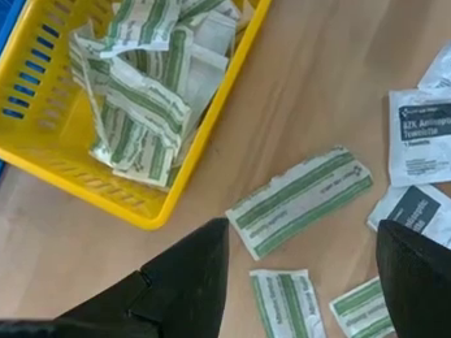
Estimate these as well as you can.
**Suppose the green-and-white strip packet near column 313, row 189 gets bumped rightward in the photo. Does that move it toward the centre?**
no

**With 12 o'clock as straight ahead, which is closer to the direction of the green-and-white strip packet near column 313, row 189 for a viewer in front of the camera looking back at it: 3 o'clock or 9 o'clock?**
9 o'clock

